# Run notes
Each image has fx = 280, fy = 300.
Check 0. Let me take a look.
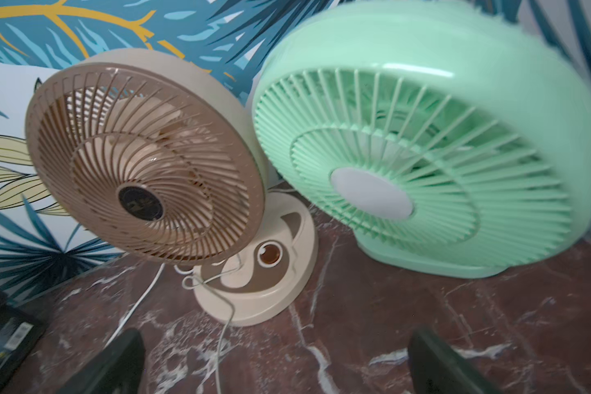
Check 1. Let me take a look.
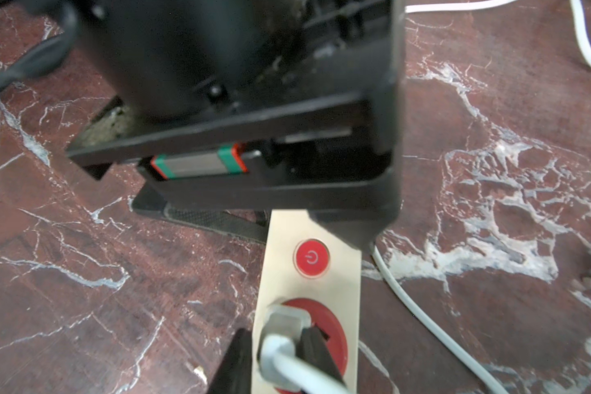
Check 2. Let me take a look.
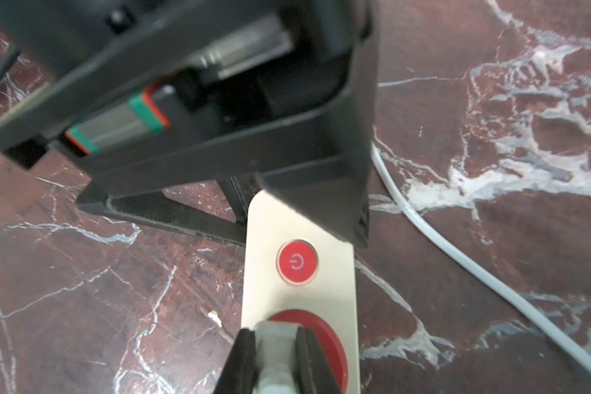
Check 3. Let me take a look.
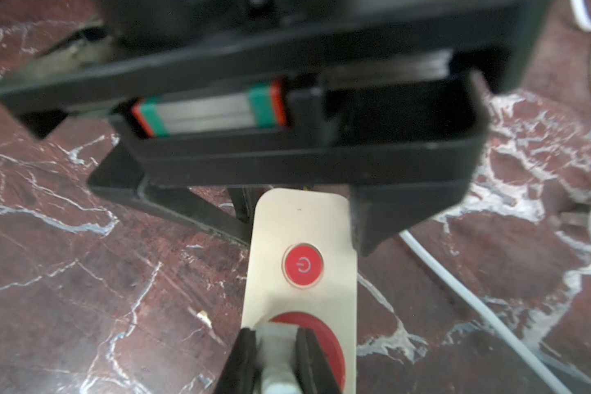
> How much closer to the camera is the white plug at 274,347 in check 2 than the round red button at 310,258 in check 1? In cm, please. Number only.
3.8
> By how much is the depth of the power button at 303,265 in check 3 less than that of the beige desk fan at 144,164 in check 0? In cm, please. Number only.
13.7
